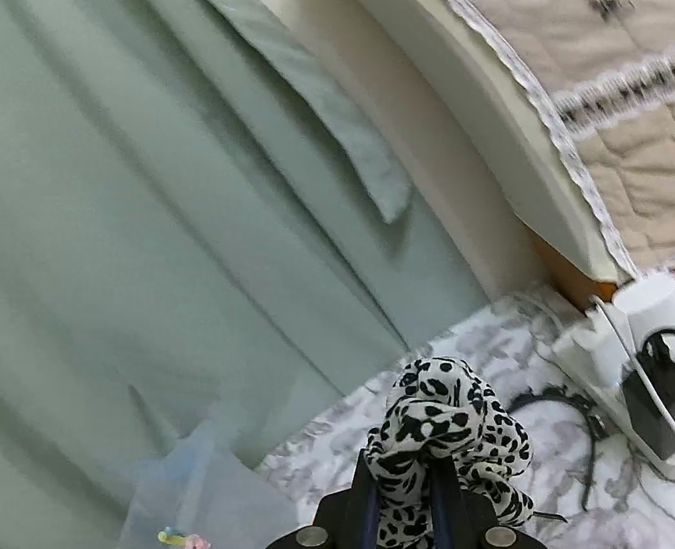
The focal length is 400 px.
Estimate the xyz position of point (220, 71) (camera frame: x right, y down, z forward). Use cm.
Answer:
(-12.5, -21.2, 35.9)

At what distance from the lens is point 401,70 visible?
1.261ft

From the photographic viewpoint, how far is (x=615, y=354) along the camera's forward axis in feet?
0.79

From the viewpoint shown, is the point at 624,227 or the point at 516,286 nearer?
the point at 624,227

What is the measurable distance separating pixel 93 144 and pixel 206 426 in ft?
1.27

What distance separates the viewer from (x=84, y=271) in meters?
0.44

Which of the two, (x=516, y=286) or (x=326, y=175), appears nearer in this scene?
(x=326, y=175)

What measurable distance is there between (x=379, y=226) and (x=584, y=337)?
26.1cm

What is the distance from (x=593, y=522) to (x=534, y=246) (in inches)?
13.14

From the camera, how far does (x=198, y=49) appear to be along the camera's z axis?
348mm

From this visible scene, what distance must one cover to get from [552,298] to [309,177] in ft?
1.03

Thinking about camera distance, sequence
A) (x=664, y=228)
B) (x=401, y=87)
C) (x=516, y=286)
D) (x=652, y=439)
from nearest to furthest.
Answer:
(x=652, y=439), (x=664, y=228), (x=401, y=87), (x=516, y=286)

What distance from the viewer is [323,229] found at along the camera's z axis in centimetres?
44.7

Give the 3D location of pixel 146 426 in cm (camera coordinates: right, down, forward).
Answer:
(-32.0, 22.6, 56.1)

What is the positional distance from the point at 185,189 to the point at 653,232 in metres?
0.44

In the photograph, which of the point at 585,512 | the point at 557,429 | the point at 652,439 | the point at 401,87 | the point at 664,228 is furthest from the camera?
the point at 401,87

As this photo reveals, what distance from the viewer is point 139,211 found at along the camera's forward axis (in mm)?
467

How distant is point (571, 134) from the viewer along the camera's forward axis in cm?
23.6

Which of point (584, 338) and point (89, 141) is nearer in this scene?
point (584, 338)

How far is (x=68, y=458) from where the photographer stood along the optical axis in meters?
0.50

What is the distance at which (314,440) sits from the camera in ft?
1.79

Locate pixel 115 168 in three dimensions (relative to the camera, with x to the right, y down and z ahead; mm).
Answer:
(-287, -148, 444)

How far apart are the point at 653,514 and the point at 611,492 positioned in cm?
4.1
